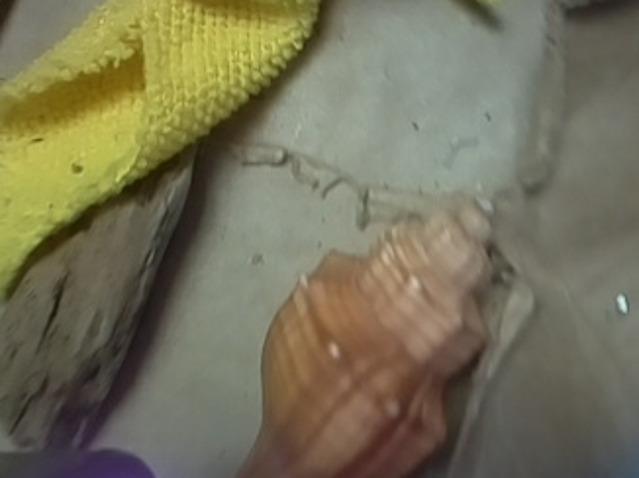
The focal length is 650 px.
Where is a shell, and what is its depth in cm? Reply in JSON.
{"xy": [367, 339], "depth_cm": 9.3}
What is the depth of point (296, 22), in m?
0.108
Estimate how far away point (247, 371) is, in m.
0.116
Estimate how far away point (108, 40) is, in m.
0.105
